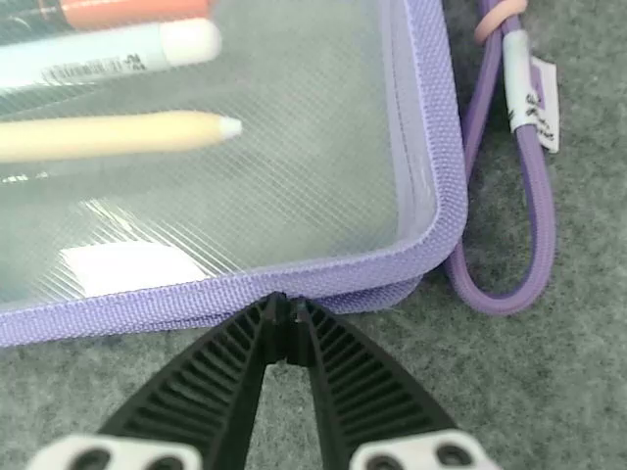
viewer distance to the point at (455, 325): 139 mm
depth at the point at (325, 258): 132 mm
the point at (352, 371) observed depth: 98 mm
